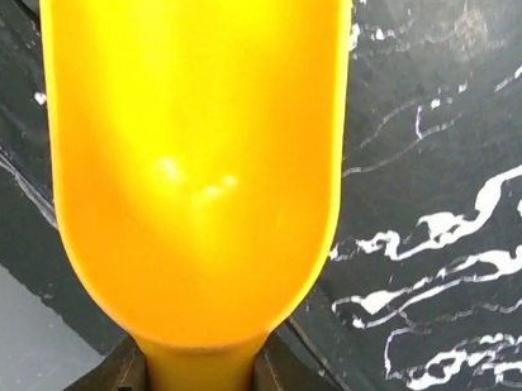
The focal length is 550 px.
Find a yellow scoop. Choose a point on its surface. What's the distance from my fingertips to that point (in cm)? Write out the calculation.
Where the fingertips would meet: at (203, 330), depth ≈ 14.9 cm
Yellow scoop: at (195, 36), depth ≈ 12.0 cm
Ahead = object depth - fingertip depth = 12.0 - 14.9 = -2.9 cm
Right of the fingertips ≈ -0.1 cm
Down from the fingertips ≈ -6.8 cm
Straight-line distance = sqrt(ahead^2 + right^2 + down^2) = sqrt((-2.9)^2 + (-0.1)^2 + (-6.8)^2) = 7.4 cm
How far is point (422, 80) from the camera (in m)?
0.258
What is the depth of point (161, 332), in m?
0.114
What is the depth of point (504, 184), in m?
0.286
